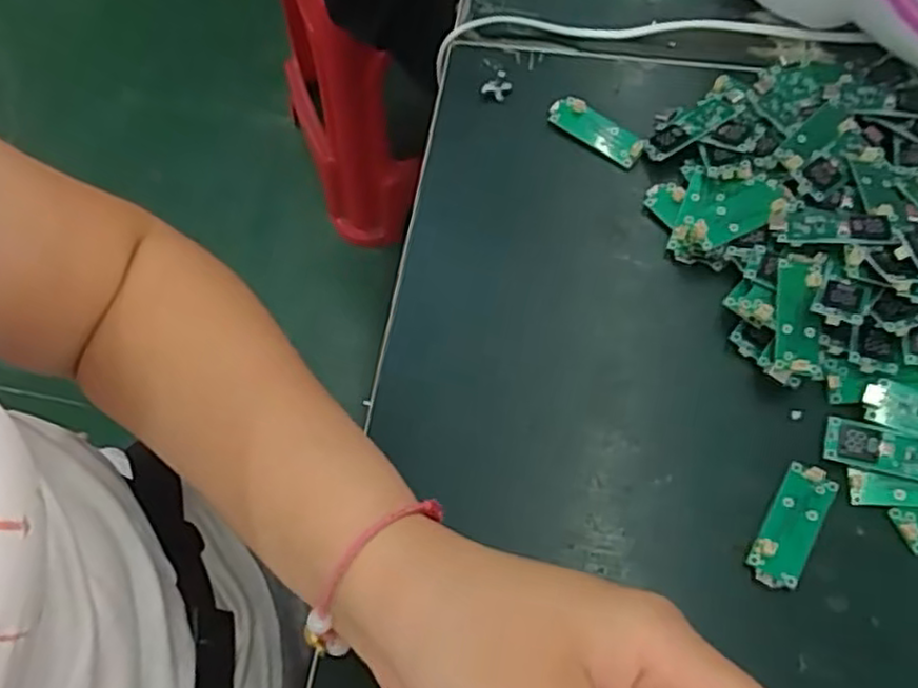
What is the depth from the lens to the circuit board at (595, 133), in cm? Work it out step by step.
Edges: (552, 104), (638, 160)
Real span across the view ≈ 5.1 cm
Apparent span = √((638 - 552)² + (160 - 104)²) = 103 px
Focal length ≈ 740 px
Depth = focal length · real span / apparent span = 740 · 5.1 / 103 = 36.6 cm
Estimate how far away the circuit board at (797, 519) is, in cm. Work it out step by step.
Edges: (817, 466), (765, 586)
Real span across the view ≈ 5.0 cm
Apparent span = √((817 - 765)² + (586 - 466)²) = 131 px
Depth = focal length · real span / apparent span = 740 · 5.0 / 131 = 28.2 cm
